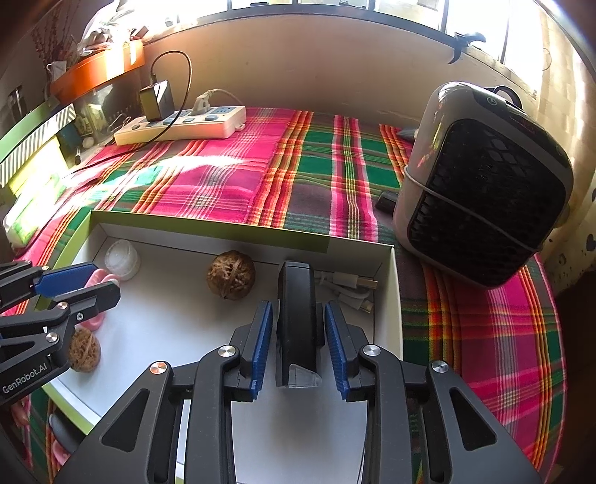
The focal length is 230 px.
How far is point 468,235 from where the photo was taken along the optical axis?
11.6 centimetres

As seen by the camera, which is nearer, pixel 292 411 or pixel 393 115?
pixel 292 411

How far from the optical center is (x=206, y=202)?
0.639ft

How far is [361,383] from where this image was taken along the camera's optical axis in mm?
65

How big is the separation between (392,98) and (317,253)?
1.296 ft

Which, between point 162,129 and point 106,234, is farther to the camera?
point 162,129

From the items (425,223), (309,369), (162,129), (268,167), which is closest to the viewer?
(309,369)

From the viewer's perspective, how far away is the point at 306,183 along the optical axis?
0.693 ft

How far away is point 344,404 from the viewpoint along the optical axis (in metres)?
0.10

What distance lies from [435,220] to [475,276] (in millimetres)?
58

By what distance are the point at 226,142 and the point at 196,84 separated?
285 millimetres

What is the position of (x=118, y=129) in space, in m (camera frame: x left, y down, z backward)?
(0.420, -0.284, -0.361)

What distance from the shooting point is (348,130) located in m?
0.30

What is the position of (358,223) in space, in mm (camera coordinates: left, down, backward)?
(-51, -22, -181)

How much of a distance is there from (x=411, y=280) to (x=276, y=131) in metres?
0.26

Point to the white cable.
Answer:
[348,292]

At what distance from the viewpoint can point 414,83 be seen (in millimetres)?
300

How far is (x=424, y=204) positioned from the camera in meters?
0.12
